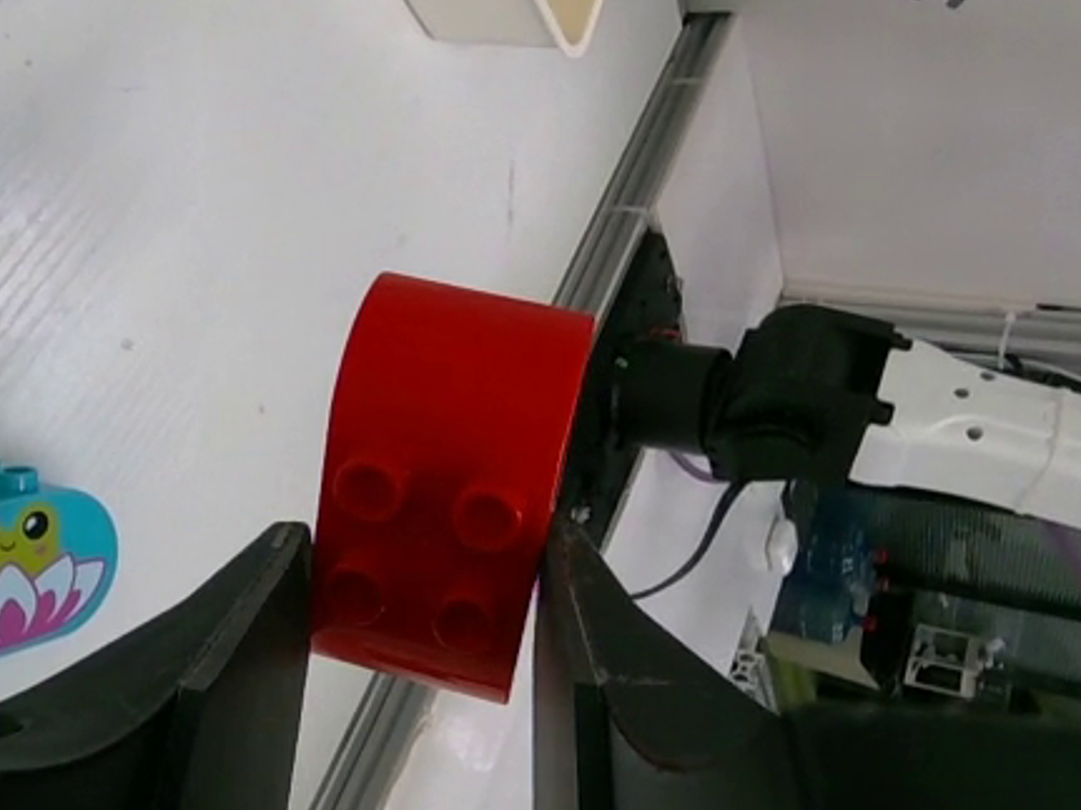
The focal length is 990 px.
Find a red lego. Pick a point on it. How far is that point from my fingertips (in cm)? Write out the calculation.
Where the fingertips would meet: at (401, 550), depth: about 14.9 cm
Red lego: at (460, 379), depth: about 13.1 cm
Ahead = object depth - fingertip depth = 13.1 - 14.9 = -1.8 cm
Right of the fingertips: about 0.9 cm
Down from the fingertips: about -2.5 cm
Straight-line distance = sqrt(ahead^2 + right^2 + down^2) = sqrt((-1.8)^2 + 0.9^2 + (-2.5)^2) = 3.2 cm
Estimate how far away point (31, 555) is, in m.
0.234
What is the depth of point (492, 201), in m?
0.449
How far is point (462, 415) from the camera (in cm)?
13.0
